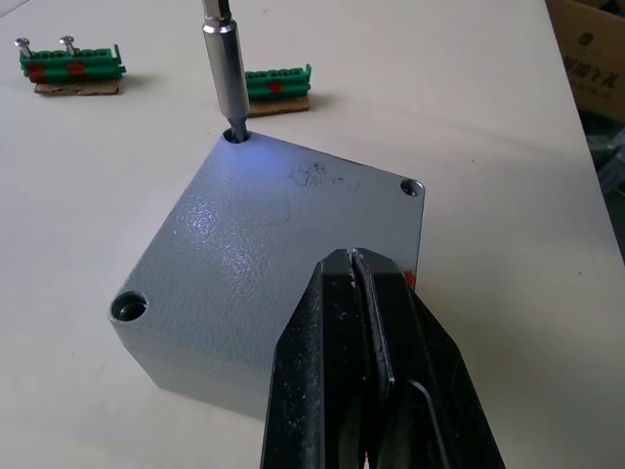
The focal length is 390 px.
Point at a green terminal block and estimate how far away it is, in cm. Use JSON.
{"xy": [268, 85], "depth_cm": 21.7}
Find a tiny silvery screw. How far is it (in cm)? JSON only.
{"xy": [22, 43], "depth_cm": 19.1}
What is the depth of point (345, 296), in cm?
7.6
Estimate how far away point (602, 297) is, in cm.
18.6
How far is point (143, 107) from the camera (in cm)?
21.3
